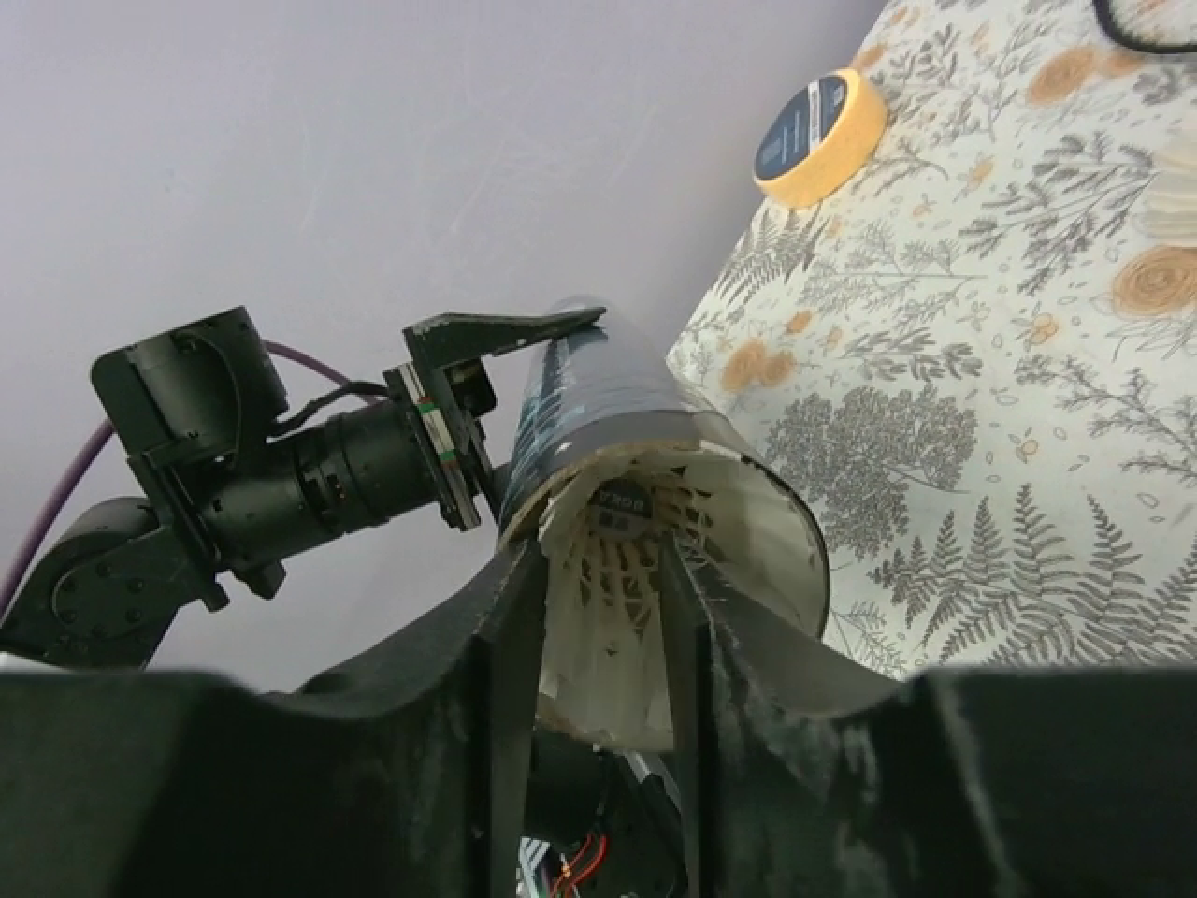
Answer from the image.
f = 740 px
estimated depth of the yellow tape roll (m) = 0.54
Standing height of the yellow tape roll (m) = 0.04
